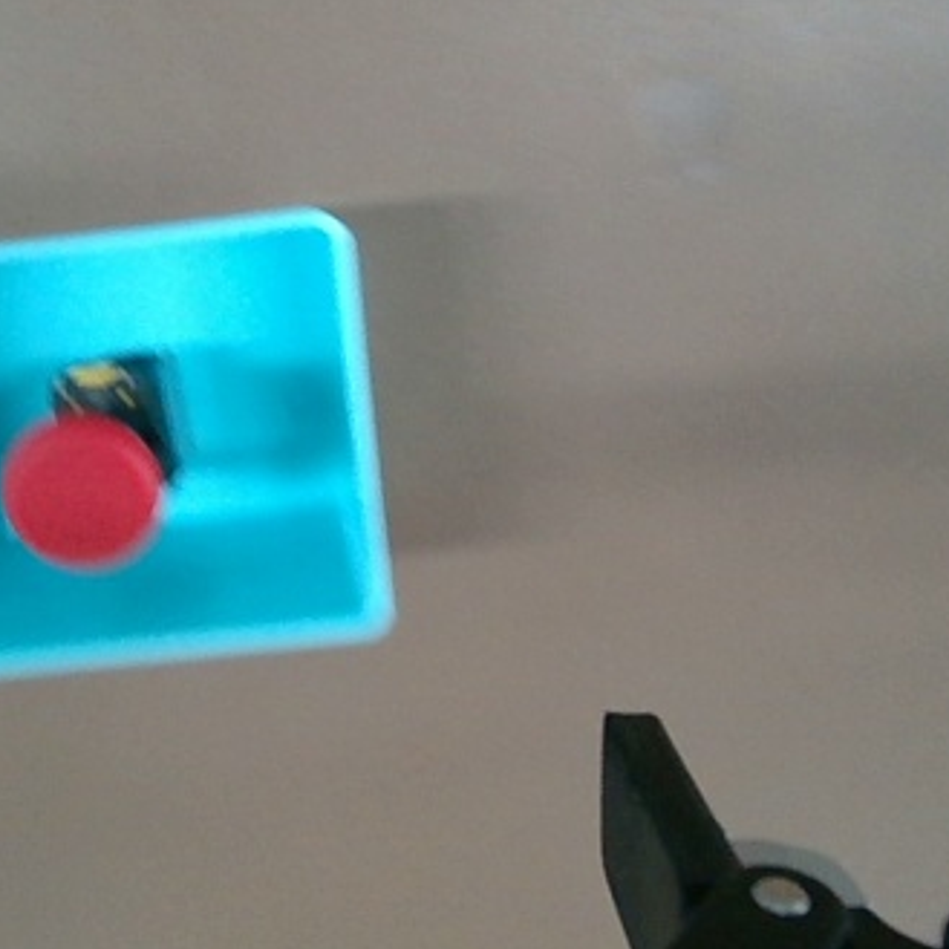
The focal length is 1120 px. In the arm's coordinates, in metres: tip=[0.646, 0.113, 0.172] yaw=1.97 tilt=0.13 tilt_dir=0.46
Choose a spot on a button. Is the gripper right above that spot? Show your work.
Button: at (85, 488)
Where the gripper would land: (315, 401)
Offset right in the image: about -0.053 m
Offset up in the image: about 0.003 m
Image right, in the arm's axes = (cos(yaw), sin(yaw)) = (cos(1.97), sin(1.97)) = (-0.389, 0.921)
Image up, in the arm's axes = (-sin(yaw), cos(yaw)) = (-0.921, -0.389)
Move = offset right * image right + offset up * image up = -0.053 * (-0.389, 0.921) + 0.003 * (-0.921, -0.389) = (0.018, -0.050) m
Goal = tip + move = (0.646, 0.113) + (0.018, -0.050) = (0.664, 0.063) m
Distance to move = sqrt(0.018^2 + (-0.050)^2) = 0.053 m
Lined up (within 0.02 m)? 0.053 >= 0.02, so no
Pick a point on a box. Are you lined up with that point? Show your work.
Box: at (292, 399)
Where the gripper would land: (315, 401)
Offset right in the image: about -0.007 m
Offset up in the image: about 0.001 m
Image right, in the arm's axes = (cos(yaw), sin(yaw)) = (cos(1.97), sin(1.97)) = (-0.389, 0.921)
Image up, in the arm's axes = (-sin(yaw), cos(yaw)) = (-0.921, -0.389)
Move = offset right * image right + offset up * image up = -0.007 * (-0.389, 0.921) + 0.001 * (-0.921, -0.389) = (0.002, -0.007) m
Goal = tip + move = (0.646, 0.113) + (0.002, -0.007) = (0.648, 0.106) m
Distance to move = sqrt(0.002^2 + (-0.007)^2) = 0.007 m
Lined up (within 0.02 m)? 0.007 < 0.02, so yes
